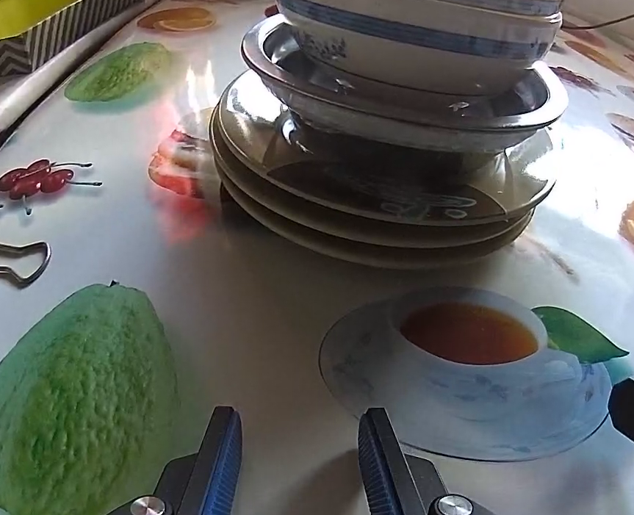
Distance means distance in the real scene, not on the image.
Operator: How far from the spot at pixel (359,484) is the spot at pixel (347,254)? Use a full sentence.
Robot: The vector from the spot at pixel (347,254) to the spot at pixel (359,484) has a length of 76 mm.
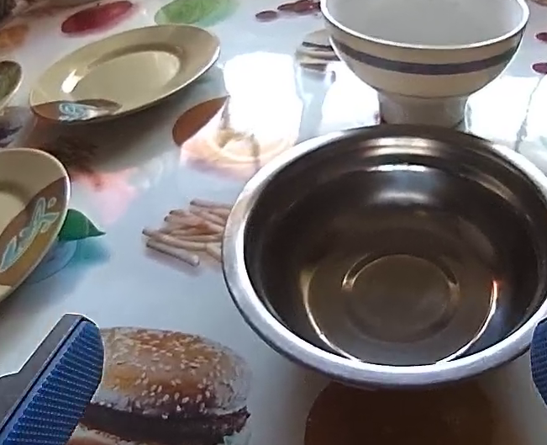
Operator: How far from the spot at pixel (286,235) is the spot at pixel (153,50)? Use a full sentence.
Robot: The vector from the spot at pixel (153,50) to the spot at pixel (286,235) has a length of 252 mm.
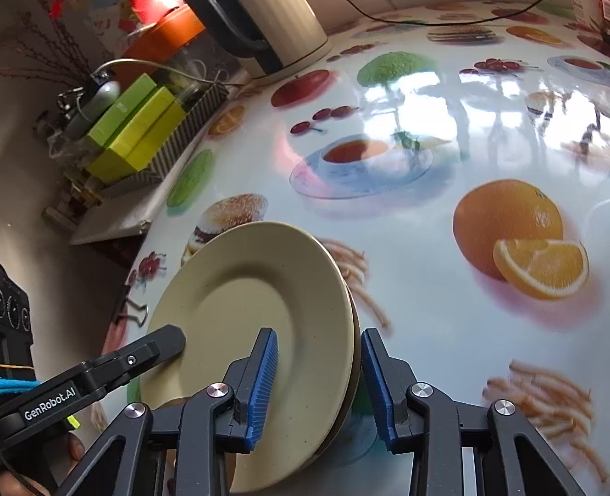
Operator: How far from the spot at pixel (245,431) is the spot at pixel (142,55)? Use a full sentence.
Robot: The vector from the spot at pixel (142,55) to the spot at pixel (245,431) has a length of 613 mm.
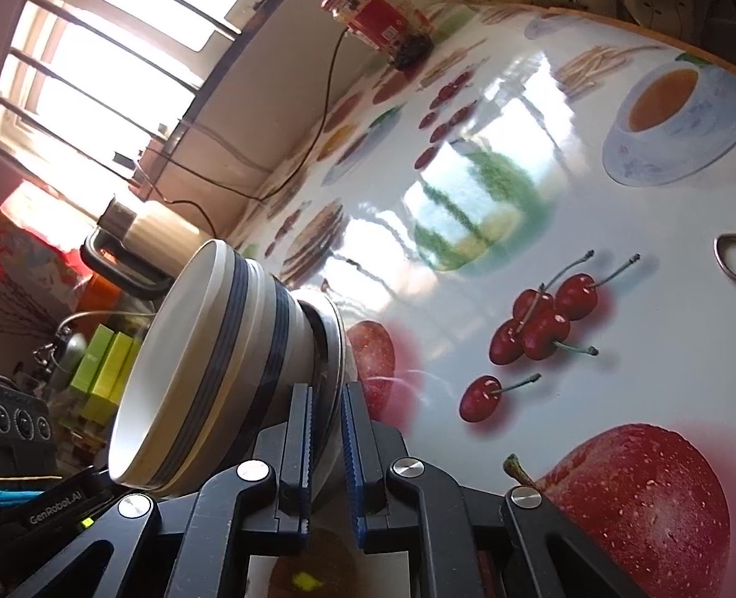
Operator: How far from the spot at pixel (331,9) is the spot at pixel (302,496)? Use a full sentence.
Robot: The vector from the spot at pixel (302,496) to the spot at pixel (331,9) has a length of 486 mm.
